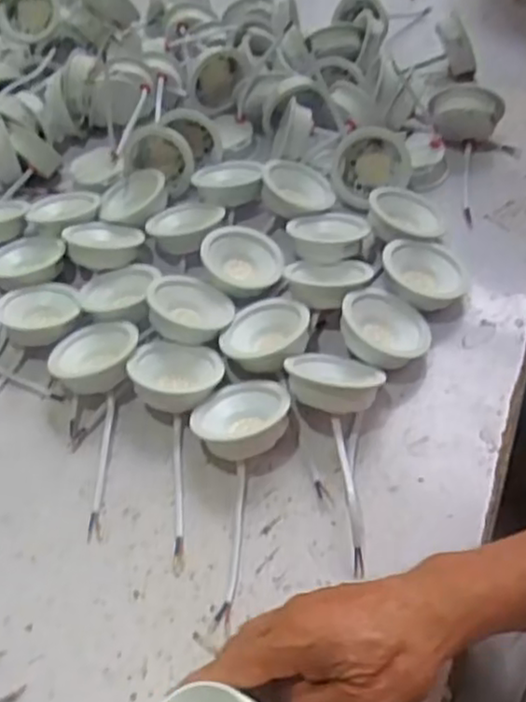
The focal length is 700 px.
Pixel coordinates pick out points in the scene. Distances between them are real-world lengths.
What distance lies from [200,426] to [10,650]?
18.3 centimetres

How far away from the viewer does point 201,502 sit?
1.620 ft

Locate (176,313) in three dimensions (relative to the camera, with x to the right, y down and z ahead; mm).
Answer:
(-72, -31, 578)

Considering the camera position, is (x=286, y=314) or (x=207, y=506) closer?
(x=207, y=506)

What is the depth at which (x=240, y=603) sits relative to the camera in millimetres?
448

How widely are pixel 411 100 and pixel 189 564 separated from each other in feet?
1.535

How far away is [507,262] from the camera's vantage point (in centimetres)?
59.8

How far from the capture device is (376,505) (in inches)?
18.90

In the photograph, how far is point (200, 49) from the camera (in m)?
0.771

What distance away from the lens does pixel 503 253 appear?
60.6 cm

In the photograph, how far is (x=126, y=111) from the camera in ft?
2.377

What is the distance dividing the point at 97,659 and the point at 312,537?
0.154 m

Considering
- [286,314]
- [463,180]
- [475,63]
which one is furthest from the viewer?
[475,63]

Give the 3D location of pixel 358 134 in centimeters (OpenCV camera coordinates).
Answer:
(8.7, -19.9, 64.4)

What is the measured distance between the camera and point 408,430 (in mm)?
514

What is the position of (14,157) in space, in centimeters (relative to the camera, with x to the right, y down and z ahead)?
(-25.1, -19.6, 69.7)

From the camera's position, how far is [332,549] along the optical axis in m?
0.465

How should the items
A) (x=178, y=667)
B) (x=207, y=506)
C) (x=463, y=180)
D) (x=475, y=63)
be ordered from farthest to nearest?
1. (x=475, y=63)
2. (x=463, y=180)
3. (x=207, y=506)
4. (x=178, y=667)

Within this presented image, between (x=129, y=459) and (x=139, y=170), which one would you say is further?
(x=139, y=170)

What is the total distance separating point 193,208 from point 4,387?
238 mm

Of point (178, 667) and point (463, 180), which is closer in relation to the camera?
point (178, 667)

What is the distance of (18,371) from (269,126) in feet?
1.176

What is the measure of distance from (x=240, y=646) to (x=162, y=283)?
298 mm
